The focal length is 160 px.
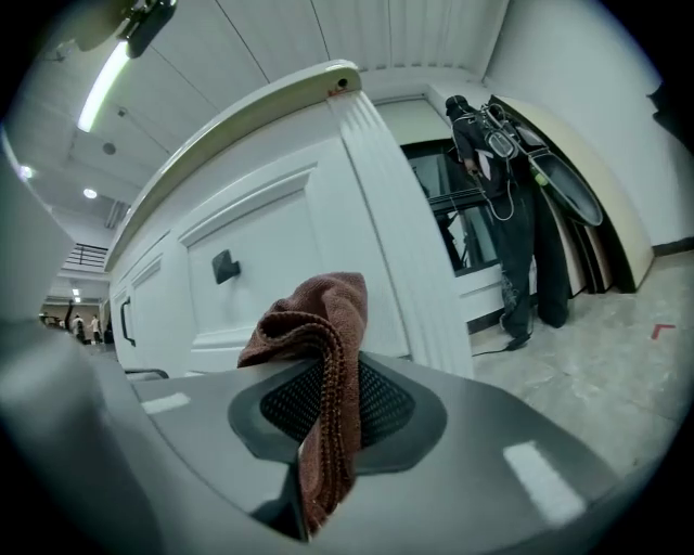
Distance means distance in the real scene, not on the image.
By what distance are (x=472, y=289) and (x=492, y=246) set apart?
0.572m

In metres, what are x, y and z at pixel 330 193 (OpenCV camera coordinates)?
(-0.015, -0.074, 0.143)

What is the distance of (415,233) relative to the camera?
12.7 centimetres

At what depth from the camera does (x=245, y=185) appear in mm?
159

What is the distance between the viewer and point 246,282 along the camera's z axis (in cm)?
15.7

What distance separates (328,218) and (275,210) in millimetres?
60

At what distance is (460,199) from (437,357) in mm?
1628

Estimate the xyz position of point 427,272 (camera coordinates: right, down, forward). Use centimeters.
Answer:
(6.5, 0.0, 12.3)

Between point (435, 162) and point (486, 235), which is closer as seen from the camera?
point (486, 235)

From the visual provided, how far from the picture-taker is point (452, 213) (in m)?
1.261

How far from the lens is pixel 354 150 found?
143 mm

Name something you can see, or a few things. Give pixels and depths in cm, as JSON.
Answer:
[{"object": "cloth", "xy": [315, 324], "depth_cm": 8.7}]

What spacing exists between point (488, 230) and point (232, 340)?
1.790 metres

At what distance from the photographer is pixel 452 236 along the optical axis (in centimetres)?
126.5

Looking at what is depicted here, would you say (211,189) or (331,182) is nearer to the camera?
(331,182)

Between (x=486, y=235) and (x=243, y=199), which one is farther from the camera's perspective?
(x=486, y=235)

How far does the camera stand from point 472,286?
3.177 feet

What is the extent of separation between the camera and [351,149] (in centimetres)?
14.4
